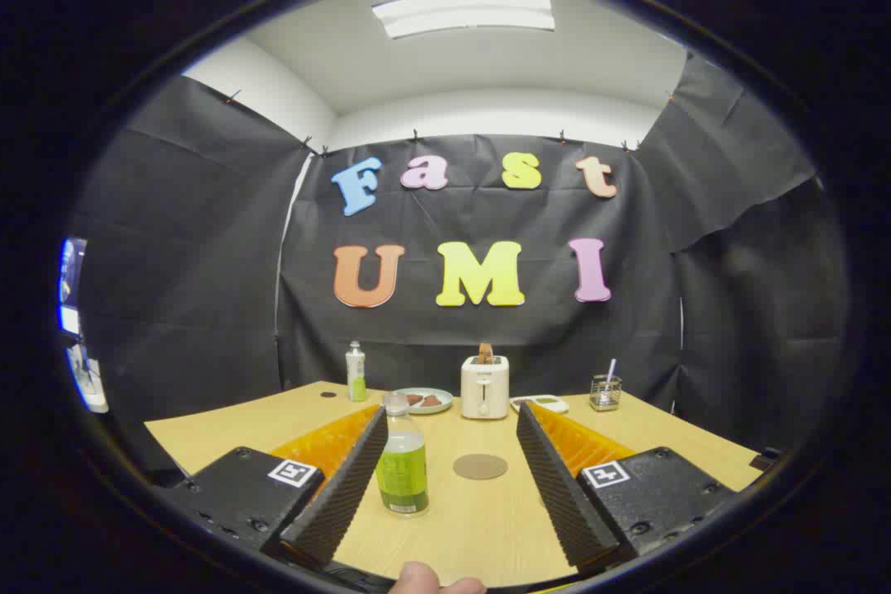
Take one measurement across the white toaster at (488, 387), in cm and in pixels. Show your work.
Physical size ~ 11.7 cm
Edges: (460, 387), (508, 387)
Size in the image = 508 - 460 = 48 px
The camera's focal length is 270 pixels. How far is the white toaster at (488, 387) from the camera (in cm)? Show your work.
Distance from the camera = focal length * physical size / size in the image = 270 * 11.7 / 48 = 65.8 cm
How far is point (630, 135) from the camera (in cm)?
101.8
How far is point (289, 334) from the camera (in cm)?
92.6
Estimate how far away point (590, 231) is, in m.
0.945
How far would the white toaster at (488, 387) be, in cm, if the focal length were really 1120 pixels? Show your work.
Distance from the camera = focal length * physical size / size in the image = 1120 * 11.7 / 48 = 273.0 cm
